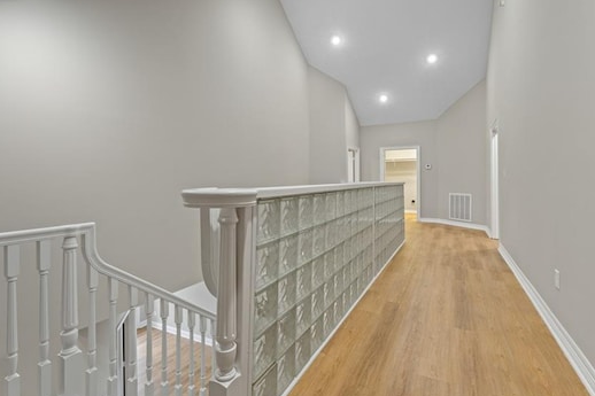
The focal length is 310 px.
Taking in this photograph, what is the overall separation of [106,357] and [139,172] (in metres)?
2.13

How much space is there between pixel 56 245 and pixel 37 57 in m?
1.52

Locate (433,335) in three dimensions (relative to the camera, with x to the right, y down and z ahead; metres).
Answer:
(0.89, 0.89, 1.95)

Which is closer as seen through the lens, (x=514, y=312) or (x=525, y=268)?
(x=514, y=312)

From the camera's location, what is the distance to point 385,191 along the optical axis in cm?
347

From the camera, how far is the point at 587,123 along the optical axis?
1380 millimetres

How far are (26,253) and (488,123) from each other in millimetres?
6440

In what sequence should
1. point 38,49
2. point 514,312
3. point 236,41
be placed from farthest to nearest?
1. point 236,41
2. point 38,49
3. point 514,312

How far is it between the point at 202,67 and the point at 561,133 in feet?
12.0

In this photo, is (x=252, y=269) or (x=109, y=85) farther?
(x=109, y=85)

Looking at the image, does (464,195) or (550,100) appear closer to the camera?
(550,100)

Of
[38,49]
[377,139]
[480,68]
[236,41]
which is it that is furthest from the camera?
[377,139]

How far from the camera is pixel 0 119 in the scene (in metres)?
2.47

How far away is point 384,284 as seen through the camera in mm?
2971

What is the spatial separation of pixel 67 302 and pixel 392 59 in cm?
613

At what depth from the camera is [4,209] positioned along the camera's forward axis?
2.49 meters

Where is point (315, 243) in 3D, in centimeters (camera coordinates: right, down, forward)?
(11, 25, 172)

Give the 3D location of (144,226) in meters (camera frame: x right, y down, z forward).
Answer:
(-1.55, 0.29, 3.29)

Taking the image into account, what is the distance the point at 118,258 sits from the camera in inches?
122

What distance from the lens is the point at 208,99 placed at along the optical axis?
3911mm

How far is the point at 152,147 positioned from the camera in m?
3.31

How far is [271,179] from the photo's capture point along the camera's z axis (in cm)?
522

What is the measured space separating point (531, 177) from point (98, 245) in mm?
3835
